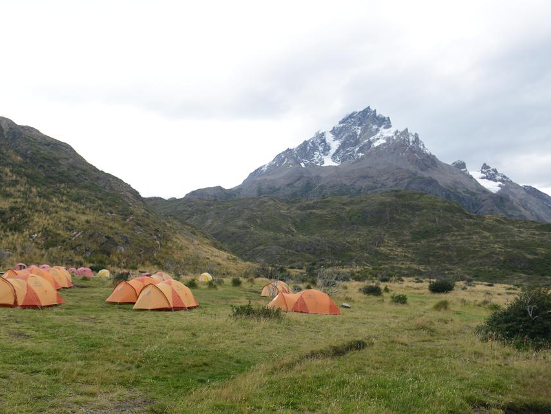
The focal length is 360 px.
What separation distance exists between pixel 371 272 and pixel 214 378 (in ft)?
166

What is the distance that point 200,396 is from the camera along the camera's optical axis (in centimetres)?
723

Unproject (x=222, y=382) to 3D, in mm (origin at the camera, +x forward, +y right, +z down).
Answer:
(8162, -1205, 3970)

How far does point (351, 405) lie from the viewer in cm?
683

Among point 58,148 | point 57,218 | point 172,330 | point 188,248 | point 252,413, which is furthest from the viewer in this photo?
point 58,148

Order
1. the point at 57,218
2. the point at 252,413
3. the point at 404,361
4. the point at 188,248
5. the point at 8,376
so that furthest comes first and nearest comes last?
the point at 188,248, the point at 57,218, the point at 404,361, the point at 8,376, the point at 252,413

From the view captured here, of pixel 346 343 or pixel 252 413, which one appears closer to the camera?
pixel 252 413

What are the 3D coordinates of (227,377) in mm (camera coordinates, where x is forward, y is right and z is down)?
(8773, -1169, 4139)

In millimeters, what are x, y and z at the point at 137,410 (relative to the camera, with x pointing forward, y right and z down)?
(6588, -2538, 3744)

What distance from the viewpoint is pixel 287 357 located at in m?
10.2

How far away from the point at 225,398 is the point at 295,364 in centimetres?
305

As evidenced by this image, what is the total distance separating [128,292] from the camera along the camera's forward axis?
19.8 meters

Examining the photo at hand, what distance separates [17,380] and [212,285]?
23.6 m

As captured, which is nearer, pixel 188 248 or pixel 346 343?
pixel 346 343

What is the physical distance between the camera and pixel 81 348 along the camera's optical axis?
1019cm

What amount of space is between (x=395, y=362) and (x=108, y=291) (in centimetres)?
2092

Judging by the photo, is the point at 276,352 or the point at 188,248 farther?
the point at 188,248

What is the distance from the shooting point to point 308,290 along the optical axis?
21.2 m

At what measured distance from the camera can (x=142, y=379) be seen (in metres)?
8.23

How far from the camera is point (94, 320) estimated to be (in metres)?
14.6

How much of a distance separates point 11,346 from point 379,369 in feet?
32.6

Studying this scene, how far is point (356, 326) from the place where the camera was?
1614cm

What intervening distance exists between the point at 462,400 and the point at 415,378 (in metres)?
1.39
